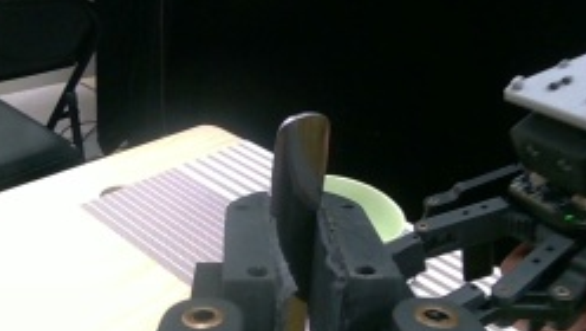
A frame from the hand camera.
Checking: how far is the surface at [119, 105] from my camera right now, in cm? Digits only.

167.8

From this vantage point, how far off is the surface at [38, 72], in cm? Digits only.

99.9

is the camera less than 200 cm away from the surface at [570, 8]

yes

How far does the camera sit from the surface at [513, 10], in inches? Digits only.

46.0

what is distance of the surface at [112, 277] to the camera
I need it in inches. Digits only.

18.2

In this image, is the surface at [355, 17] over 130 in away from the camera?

no

